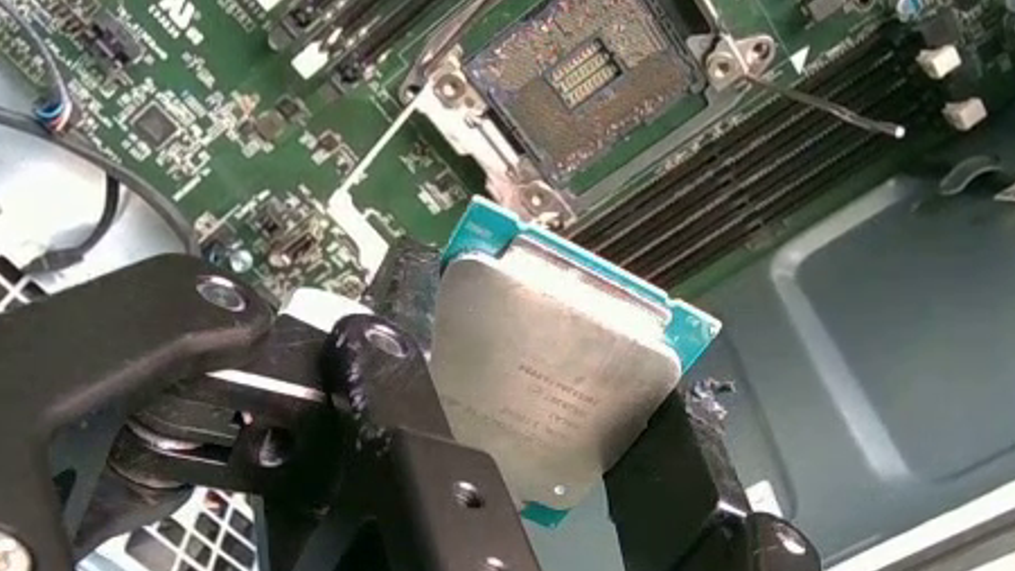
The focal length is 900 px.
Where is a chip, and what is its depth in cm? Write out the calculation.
Position in the image: (592, 66)
Opposite edges: (506, 123), (664, 14)
Span in the image = sqrt((664 - 506)^2 + (123 - 14)^2) = 192 px
Real span ≈ 5.8 cm
Depth = focal length * real span / span in the image = 900 * 5.8 / 192 = 27.2 cm
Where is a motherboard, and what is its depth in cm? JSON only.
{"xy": [332, 55], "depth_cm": 27.4}
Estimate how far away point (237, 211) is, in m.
0.311
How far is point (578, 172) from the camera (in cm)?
29.8
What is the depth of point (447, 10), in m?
0.269
